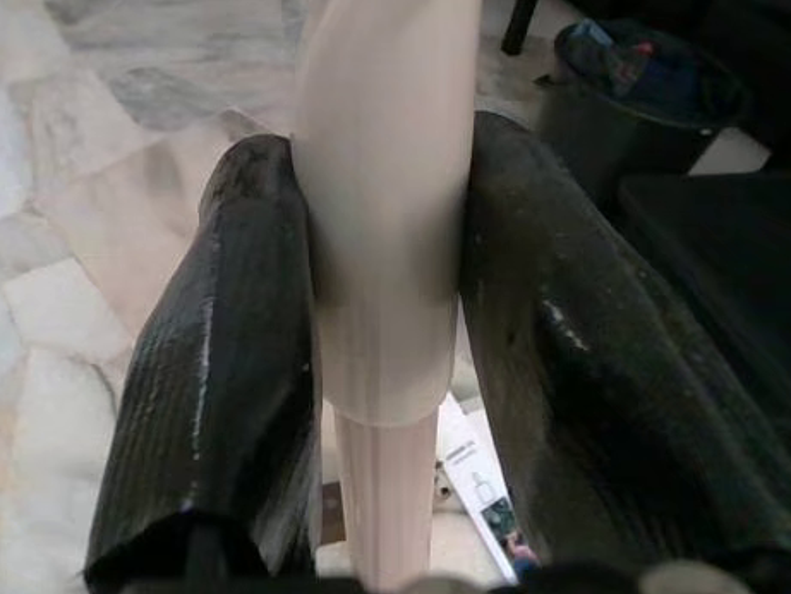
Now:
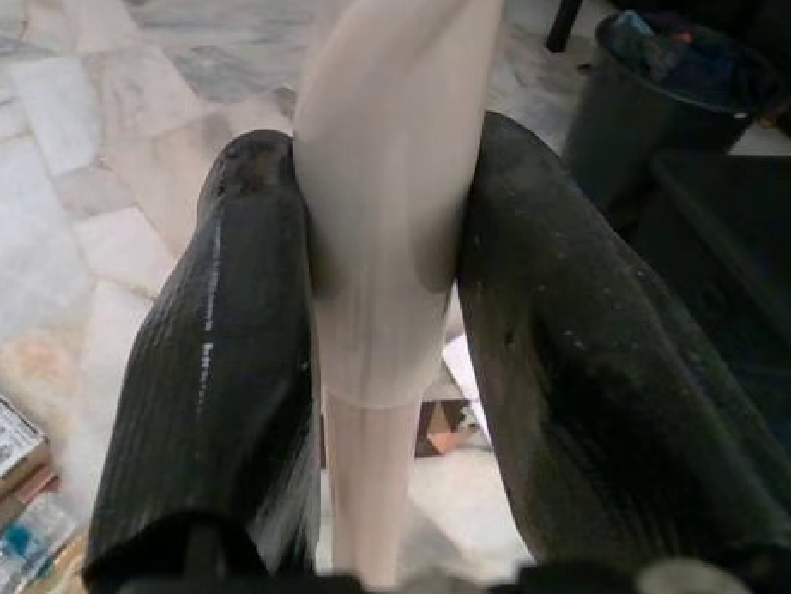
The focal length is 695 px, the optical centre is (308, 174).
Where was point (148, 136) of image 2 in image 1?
[84, 175]
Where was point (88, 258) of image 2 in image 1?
[19, 322]
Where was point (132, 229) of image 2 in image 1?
[68, 284]
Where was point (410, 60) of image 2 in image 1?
moved
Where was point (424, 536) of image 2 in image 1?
out of view
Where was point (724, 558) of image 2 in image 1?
on the gripper
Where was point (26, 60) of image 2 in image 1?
out of view
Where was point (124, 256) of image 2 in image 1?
[59, 318]
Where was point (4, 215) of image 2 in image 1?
out of view
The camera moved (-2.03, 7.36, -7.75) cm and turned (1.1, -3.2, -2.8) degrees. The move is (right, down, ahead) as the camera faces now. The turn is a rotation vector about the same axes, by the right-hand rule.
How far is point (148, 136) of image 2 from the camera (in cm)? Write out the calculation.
Match in image 1: (84, 175)
Lens distortion: small
Without the rotation = (84, 175) rotated by (-1.1, 3.2, 2.8) degrees = (126, 178)
Shift in y = 178 - 136 = 42 px
Pixels from centre = 178 - 174 = 4 px
Depth = (focal length × move down - pixels from centre × move ahead) / shift = (695 × 7.36 - 4 × (-7.75)) / 42 = (5115.2 - (-31)) / 42 = 5146.2 / 42 = 122.5 cm
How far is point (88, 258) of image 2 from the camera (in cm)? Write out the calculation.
Match in image 1: (19, 322)
Lens distortion: small
Without the rotation = (19, 322) rotated by (-1.1, 3.2, 2.8) degrees = (55, 320)
Shift in y = 320 - 258 = 62 px
Pixels from centre = 320 - 174 = 146 px
Depth = (focal length × move down - pixels from centre × move ahead) / shift = (695 × 7.36 - 146 × (-7.75)) / 62 = (5115.2 - (-1131.5)) / 62 = 6246.7 / 62 = 100.8 cm
